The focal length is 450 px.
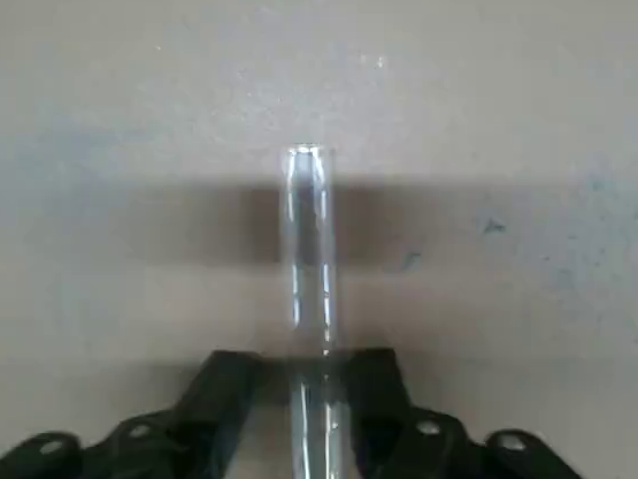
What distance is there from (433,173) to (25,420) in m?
0.17

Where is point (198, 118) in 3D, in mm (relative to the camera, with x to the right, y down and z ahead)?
(-41, -41, 150)

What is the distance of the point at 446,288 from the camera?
15.7 cm

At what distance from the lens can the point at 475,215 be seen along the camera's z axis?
154mm

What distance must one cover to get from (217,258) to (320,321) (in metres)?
0.04

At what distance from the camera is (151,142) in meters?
0.15

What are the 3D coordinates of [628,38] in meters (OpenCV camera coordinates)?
(0.105, -0.068, 0.145)

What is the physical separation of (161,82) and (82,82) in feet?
0.09

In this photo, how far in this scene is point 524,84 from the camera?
0.15 m

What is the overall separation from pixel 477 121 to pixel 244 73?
0.264 ft

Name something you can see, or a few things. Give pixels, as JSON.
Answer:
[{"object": "clear tube", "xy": [309, 248]}]

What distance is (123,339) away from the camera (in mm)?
161

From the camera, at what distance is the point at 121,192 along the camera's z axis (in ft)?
0.50

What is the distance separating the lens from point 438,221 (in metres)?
0.15

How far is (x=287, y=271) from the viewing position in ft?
0.51
